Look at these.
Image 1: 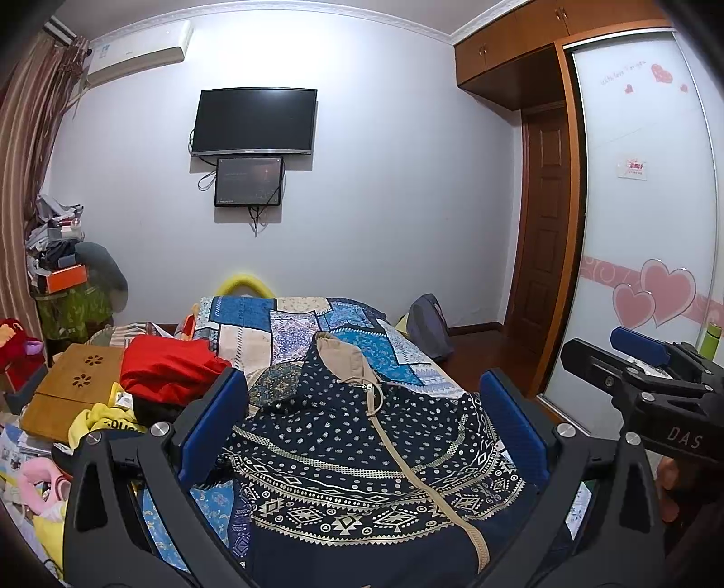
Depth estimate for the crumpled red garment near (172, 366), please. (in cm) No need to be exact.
I'd say 42 cm.

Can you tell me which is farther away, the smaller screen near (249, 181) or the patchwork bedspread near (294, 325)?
Looks like the smaller screen.

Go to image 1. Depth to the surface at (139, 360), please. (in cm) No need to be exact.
I'd say 39 cm.

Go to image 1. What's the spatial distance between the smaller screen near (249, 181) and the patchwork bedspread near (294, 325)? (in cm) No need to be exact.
94 cm or so.

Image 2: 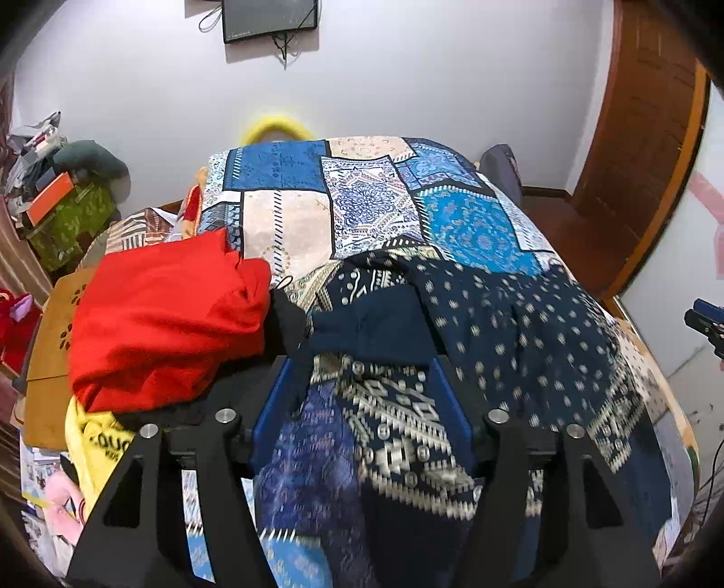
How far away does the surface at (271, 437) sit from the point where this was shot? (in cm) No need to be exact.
Estimated at 8 cm.

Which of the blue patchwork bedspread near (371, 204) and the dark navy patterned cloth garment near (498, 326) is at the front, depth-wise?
The nearer one is the dark navy patterned cloth garment.

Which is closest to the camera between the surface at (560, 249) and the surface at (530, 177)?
The surface at (560, 249) is closer to the camera.

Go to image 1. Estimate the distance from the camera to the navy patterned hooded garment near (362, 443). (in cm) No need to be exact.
Estimated at 43 cm.

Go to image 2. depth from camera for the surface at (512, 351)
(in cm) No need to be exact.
That's 26 cm.

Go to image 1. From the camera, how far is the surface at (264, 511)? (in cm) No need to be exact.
Roughly 26 cm from the viewpoint.

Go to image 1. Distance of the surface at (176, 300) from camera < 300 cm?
Yes.

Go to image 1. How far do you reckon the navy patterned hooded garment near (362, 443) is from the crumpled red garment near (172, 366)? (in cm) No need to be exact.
~37 cm

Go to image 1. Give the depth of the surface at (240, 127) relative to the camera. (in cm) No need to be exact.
126 cm or so.

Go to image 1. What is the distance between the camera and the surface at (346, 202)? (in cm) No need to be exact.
Roughly 164 cm from the viewpoint.

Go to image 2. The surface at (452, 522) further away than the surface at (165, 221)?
No.

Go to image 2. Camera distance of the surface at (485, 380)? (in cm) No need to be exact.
It's roughly 25 cm from the lens.

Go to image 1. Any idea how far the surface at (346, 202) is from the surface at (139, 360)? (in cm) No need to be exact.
Estimated: 146 cm.

